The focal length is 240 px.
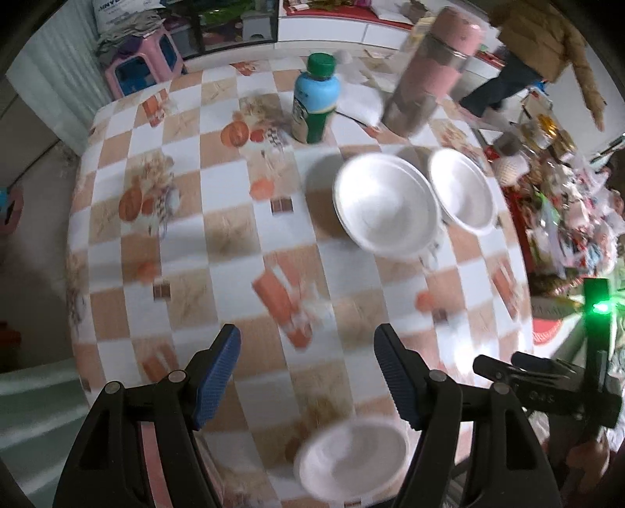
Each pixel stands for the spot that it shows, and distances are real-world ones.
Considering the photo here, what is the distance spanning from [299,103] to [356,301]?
0.232m

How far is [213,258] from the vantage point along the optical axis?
253mm

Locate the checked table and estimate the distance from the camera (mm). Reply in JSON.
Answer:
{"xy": [234, 219], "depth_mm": 264}

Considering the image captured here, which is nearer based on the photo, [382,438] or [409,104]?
[382,438]

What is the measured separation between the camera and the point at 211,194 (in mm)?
266

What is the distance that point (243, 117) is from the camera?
0.956ft

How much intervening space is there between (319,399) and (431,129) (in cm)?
44.1

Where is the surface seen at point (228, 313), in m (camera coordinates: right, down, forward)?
(-0.083, 0.051, 0.245)

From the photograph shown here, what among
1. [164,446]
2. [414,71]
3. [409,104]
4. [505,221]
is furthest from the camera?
[505,221]

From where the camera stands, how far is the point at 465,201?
0.994 ft

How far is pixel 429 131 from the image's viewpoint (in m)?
0.324

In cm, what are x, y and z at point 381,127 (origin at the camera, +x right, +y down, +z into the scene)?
(11.5, -21.1, 31.4)

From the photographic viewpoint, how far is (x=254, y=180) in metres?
0.275

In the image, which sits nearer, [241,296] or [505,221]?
[241,296]

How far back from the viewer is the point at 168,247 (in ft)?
0.818

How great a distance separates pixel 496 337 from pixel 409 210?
0.789 feet

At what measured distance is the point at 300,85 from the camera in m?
0.203

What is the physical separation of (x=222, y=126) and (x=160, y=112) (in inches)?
5.09
